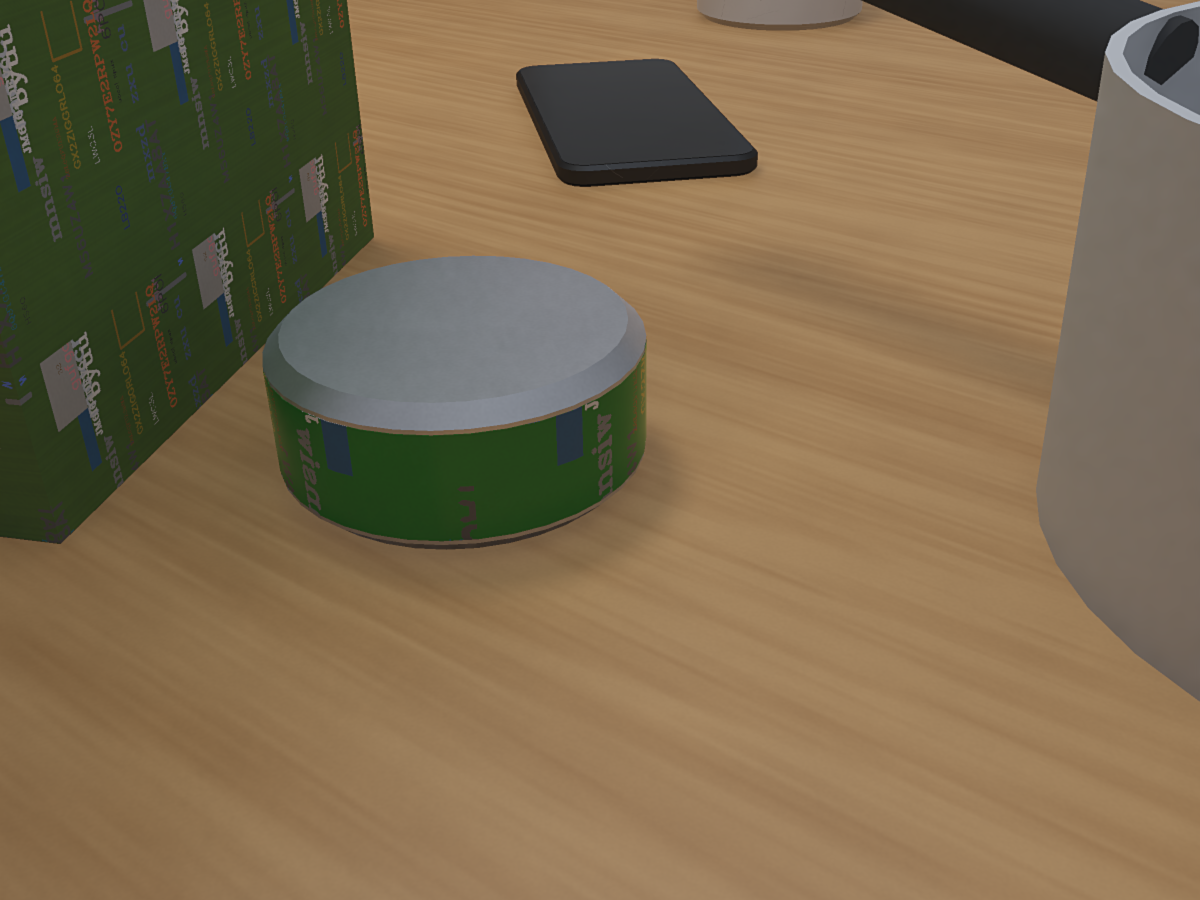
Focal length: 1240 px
### Is the camera closer to the phone at (630,124) than to the can at (458,400)? (yes/no)
no

### Order the point at (1034,614) and the point at (248,355) by distance to the camera: which is closest?
point at (1034,614)

### The can at (458,400) from the phone at (630,124), distance (inches)? Just the number.
11.3

### how far away is the point at (629,366) from the point at (248,355)
(Unit: inches) Just the number.
5.0

### please estimate depth for the point at (97,9)
(Unit: inches) Just the number.
10.1

### Estimate the real-world distance between the point at (97,9) and the point at (675,215). (Unit: inches) Just the number.
8.6

